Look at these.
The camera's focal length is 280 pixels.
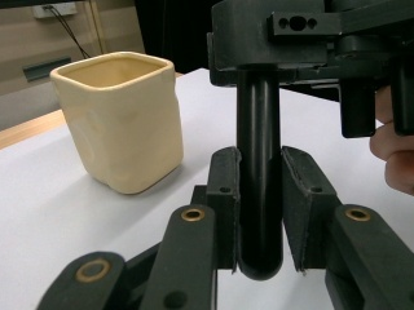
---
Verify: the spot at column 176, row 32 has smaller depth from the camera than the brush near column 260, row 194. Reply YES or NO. NO
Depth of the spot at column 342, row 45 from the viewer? approx. 7.9 centimetres
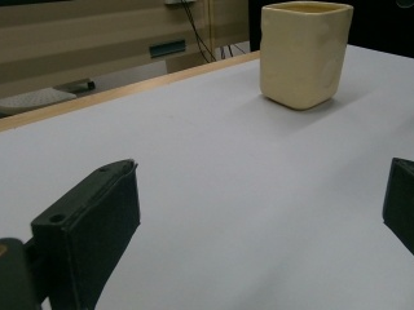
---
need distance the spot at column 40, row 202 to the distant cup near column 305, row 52 approx. 28.3 centimetres
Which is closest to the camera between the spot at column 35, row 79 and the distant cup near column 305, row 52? the distant cup near column 305, row 52
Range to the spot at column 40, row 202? approx. 23.5 centimetres
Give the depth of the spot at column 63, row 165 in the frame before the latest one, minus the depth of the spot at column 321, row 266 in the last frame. 15.2 centimetres
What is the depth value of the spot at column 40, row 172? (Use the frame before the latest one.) approx. 31.1 centimetres
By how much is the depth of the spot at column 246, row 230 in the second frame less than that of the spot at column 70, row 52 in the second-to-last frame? 118.5 centimetres
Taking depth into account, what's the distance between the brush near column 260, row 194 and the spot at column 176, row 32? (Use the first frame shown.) approx. 125.8 centimetres
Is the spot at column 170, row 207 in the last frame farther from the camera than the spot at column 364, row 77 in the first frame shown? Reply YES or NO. YES
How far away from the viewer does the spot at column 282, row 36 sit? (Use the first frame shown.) approx. 7.7 centimetres
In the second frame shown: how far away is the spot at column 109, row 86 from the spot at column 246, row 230 approx. 208.7 centimetres
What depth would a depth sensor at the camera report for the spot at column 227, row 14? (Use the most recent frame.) approx. 157.5 centimetres
